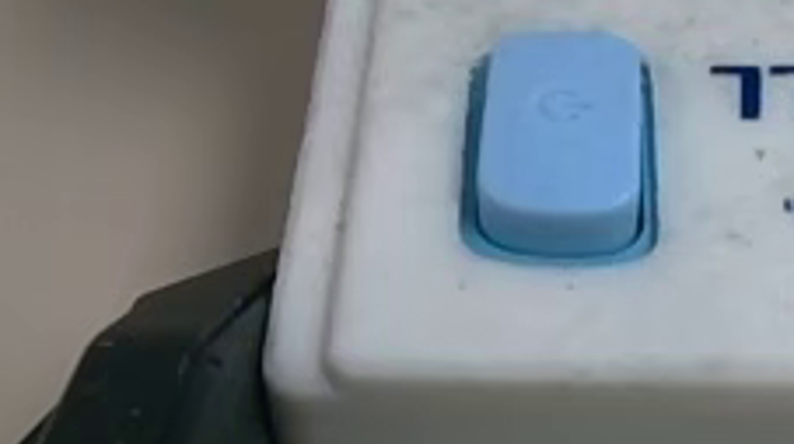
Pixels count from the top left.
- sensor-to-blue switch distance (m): 0.09
